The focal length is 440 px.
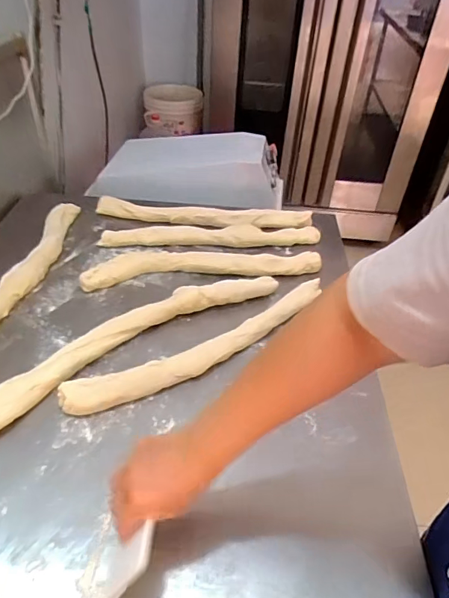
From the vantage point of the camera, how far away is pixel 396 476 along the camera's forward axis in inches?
23.99

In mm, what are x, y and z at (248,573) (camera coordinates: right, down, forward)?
(27, 306, 492)

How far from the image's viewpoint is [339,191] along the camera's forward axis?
225.6cm

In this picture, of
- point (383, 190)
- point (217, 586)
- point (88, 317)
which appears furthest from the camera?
point (383, 190)

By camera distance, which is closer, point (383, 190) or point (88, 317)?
point (88, 317)

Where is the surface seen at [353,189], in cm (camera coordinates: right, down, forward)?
(65.2, -55.8, 223.9)

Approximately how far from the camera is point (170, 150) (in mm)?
1231

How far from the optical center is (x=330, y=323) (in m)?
0.407

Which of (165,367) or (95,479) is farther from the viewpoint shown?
(165,367)

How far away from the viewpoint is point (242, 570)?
0.494 m

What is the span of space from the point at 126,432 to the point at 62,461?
0.089 meters

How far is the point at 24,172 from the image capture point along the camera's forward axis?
1.252 metres

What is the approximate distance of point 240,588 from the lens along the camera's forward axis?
48.0 centimetres

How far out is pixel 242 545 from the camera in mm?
515

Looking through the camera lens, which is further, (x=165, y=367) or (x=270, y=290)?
(x=270, y=290)

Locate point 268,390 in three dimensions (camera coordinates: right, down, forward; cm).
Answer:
(4.2, 8.9, 42.9)

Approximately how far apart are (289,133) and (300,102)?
0.460 ft

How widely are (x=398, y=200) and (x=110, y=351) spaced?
1947 millimetres

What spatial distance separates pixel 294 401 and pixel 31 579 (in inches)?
13.73

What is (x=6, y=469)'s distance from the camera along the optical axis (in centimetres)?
57.0

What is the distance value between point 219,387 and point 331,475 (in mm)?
206

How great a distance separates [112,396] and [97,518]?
16.7cm

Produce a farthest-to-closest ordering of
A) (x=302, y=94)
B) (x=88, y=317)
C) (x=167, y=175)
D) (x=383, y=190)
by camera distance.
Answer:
(x=383, y=190), (x=302, y=94), (x=167, y=175), (x=88, y=317)
